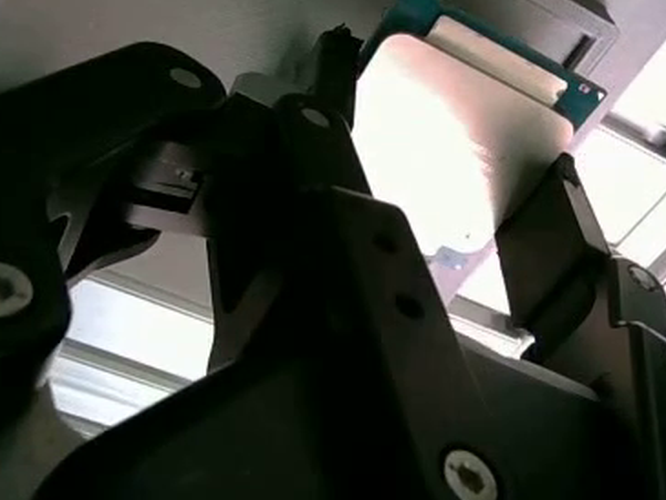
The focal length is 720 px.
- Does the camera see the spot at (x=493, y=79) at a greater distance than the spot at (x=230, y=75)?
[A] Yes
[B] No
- B
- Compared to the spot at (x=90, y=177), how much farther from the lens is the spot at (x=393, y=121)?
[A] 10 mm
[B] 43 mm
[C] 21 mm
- B
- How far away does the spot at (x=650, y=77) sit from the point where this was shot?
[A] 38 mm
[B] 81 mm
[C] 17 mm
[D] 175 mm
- D
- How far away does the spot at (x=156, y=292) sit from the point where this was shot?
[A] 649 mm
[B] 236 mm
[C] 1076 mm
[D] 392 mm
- B
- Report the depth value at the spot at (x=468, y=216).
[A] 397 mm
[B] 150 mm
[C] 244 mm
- B
